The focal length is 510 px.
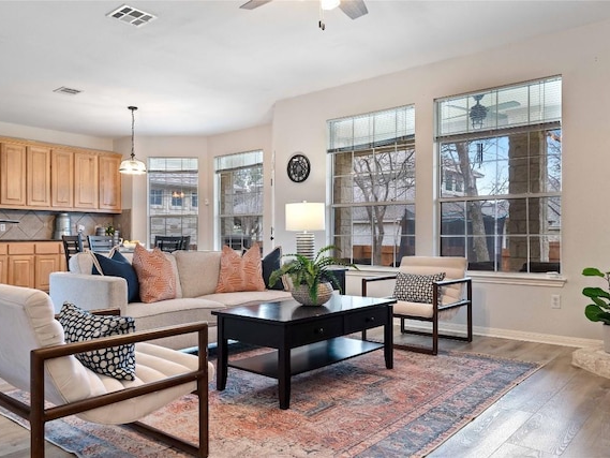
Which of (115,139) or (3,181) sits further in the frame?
(115,139)

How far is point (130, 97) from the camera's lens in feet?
21.3

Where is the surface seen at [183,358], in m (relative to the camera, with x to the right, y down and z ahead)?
(-0.55, 0.59, 2.31)

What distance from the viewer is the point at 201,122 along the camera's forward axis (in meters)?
7.95

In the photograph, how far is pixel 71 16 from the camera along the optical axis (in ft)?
13.5

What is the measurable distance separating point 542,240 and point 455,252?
0.87m

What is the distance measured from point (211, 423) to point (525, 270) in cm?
351

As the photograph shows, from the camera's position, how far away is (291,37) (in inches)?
182

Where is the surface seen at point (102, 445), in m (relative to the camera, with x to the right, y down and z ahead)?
(-0.96, 1.03, 2.40)

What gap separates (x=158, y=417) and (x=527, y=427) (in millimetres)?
1947

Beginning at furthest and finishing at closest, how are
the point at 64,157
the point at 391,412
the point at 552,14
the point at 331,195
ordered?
the point at 64,157, the point at 331,195, the point at 552,14, the point at 391,412

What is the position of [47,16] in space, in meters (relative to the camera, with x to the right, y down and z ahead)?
(-2.10, -1.73, 4.11)

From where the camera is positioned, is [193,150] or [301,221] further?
[193,150]

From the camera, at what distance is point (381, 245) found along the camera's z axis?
597 centimetres

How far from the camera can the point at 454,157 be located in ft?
17.8

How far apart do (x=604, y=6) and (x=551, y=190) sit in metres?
1.57

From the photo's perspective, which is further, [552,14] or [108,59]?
[108,59]

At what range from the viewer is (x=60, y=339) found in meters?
1.82

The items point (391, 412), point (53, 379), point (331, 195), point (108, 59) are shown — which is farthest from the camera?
point (331, 195)

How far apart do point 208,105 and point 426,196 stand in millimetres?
3301

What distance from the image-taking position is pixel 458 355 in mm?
4208

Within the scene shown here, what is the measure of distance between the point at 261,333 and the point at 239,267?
1.79 metres

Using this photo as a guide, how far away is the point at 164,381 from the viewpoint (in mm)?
2067
